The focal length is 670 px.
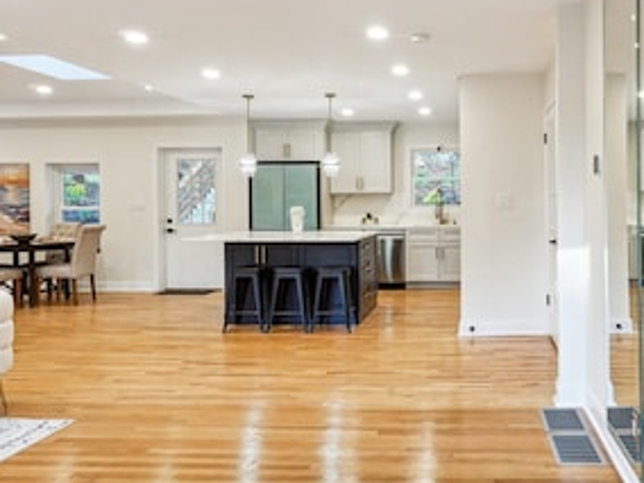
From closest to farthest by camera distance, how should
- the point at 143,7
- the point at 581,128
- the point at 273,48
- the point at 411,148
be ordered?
the point at 581,128 < the point at 143,7 < the point at 273,48 < the point at 411,148

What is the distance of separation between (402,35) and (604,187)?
2049mm

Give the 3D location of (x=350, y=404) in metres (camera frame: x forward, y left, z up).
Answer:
(4.05, -0.20, -0.97)

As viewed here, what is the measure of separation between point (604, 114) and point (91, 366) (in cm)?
415

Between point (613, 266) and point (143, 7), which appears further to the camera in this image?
point (143, 7)

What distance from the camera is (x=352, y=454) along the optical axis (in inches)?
127

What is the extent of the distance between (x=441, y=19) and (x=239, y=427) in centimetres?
274

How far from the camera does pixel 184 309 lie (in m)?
8.20

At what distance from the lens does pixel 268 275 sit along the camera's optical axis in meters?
6.83

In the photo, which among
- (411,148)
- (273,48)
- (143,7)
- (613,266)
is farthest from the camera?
(411,148)

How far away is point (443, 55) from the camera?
5250 mm

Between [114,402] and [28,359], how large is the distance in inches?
66.6

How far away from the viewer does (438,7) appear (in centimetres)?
400

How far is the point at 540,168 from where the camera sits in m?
5.75

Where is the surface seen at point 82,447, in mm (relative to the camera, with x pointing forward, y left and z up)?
(3641, 1115, -1011)

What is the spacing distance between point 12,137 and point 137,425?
7.30 meters

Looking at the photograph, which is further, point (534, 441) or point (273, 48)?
point (273, 48)

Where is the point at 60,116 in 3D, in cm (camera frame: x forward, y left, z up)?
(943, 316, 158)

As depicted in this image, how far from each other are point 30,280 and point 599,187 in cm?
734

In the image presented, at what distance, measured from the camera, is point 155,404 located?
4.36 meters

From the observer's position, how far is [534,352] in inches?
201

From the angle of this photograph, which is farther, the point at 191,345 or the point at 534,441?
the point at 191,345

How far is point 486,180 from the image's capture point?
5830 mm
